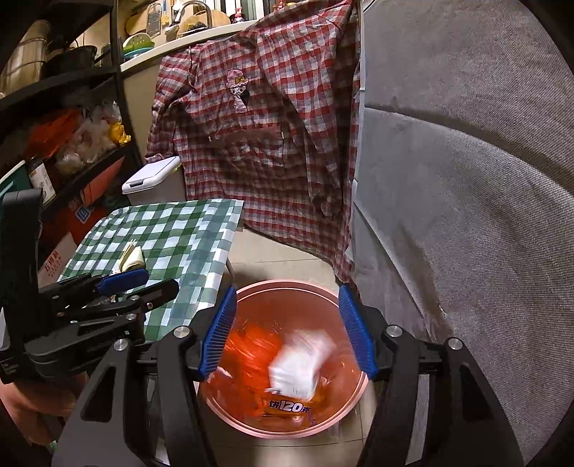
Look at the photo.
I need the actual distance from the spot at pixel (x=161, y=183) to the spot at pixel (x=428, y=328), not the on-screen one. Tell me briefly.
Straight line: 82.2 centimeters.
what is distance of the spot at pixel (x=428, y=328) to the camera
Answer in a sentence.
The camera is 18.5 centimeters from the spot at pixel (x=428, y=328).
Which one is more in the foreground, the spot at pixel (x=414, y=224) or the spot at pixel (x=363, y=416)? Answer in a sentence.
The spot at pixel (x=414, y=224) is nearer the lens.
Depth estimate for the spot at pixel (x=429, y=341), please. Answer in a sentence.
It's 17.9 centimeters away.
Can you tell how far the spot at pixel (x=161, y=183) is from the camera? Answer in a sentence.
It's about 67.5 centimeters away.
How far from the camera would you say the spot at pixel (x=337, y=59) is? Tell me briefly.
About 33.0 centimeters.
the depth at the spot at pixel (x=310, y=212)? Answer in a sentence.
The depth is 70.2 centimeters.
